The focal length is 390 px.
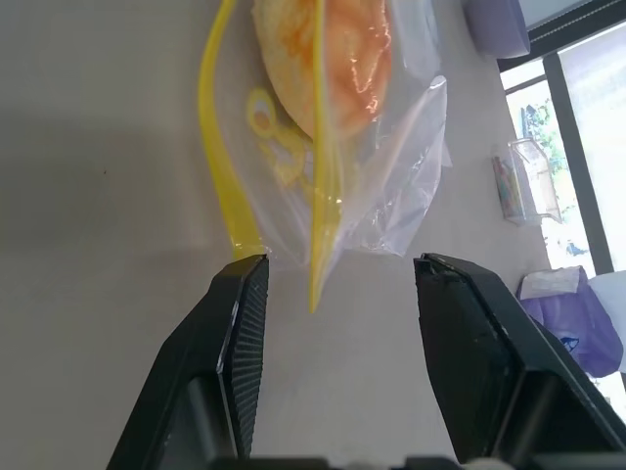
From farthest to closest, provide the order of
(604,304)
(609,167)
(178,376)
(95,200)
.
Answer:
(609,167) > (604,304) > (95,200) > (178,376)

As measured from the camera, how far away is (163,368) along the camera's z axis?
6.3 cm

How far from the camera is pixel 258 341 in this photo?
0.085m

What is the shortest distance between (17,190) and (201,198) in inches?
1.98

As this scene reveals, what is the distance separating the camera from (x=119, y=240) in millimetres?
104

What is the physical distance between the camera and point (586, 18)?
0.759 m

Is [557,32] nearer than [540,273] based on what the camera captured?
No

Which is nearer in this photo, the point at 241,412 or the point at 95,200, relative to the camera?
the point at 241,412

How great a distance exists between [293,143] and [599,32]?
0.903m

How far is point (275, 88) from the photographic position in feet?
0.517

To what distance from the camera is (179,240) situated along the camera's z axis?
11.8 centimetres

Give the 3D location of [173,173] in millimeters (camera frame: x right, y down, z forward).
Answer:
(-43, -20, 121)

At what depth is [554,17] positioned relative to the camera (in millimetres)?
763

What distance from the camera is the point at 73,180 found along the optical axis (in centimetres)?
9.8

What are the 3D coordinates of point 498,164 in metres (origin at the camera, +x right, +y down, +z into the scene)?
(0.232, -0.089, 0.469)

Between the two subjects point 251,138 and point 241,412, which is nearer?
point 241,412

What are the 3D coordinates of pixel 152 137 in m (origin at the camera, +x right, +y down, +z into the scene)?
(-0.049, -0.031, 0.118)

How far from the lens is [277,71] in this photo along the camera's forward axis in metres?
0.154

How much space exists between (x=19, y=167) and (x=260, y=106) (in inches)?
3.63

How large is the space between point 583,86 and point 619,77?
5.8 cm

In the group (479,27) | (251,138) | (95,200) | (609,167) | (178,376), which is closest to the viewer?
(178,376)

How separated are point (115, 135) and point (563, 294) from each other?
429 millimetres

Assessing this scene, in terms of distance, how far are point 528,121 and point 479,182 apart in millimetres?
555
